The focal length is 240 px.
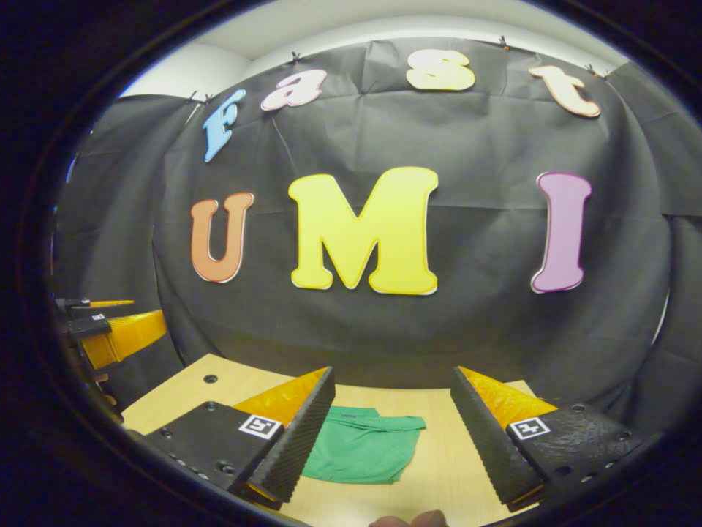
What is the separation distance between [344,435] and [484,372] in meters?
0.409

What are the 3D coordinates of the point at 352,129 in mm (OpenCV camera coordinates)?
(-14, -379, 497)

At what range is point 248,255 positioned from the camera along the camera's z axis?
0.590 m

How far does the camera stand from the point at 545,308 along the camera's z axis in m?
0.387

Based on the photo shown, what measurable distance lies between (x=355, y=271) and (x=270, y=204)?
11.73 inches

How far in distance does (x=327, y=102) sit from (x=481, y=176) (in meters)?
0.486

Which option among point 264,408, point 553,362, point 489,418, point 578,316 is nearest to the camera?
point 489,418

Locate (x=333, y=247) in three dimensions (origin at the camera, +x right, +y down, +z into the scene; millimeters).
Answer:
(-40, -41, 516)

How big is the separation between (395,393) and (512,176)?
0.690m

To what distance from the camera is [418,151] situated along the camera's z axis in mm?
452

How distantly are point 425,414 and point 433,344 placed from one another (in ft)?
0.712

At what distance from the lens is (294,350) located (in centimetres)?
59.1

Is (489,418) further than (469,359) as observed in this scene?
No

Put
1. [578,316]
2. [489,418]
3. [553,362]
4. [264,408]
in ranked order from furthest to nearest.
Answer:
[553,362] > [578,316] > [264,408] > [489,418]

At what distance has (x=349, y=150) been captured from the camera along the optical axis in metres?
0.496

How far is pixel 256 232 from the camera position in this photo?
1.904 ft

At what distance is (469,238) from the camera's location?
42.2cm

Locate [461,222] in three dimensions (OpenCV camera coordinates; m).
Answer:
(0.217, -0.095, 0.425)

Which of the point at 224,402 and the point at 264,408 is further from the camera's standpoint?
the point at 224,402

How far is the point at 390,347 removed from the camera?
51.5 centimetres

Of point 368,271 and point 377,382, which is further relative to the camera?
point 377,382

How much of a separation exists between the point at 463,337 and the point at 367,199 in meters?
0.414

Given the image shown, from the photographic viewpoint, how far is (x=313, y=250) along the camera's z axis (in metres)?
0.532
